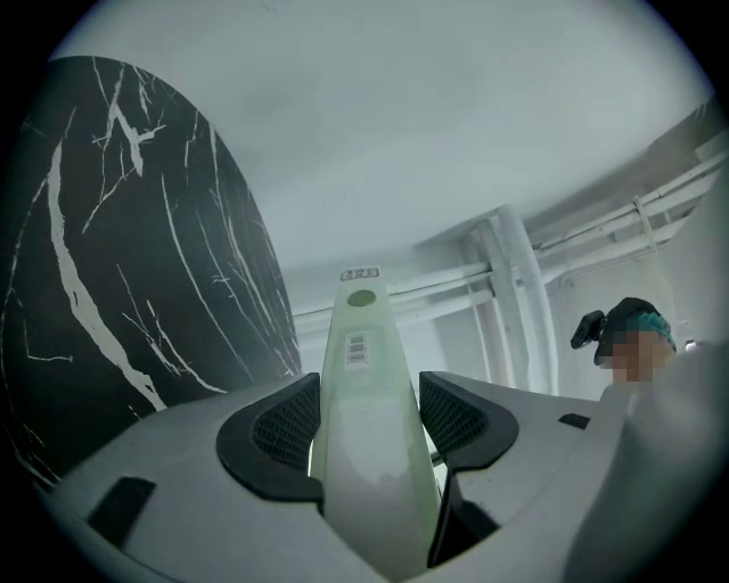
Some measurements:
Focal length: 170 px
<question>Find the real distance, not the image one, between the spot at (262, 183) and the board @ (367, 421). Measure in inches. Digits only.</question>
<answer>23.0</answer>
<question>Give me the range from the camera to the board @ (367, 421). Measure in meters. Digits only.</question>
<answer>0.074</answer>
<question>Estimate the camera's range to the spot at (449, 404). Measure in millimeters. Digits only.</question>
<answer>62</answer>
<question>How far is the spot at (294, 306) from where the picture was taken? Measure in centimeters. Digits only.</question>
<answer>85.4</answer>
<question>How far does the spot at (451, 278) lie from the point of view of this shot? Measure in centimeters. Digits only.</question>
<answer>102.4</answer>
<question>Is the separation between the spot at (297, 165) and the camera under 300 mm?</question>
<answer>no</answer>
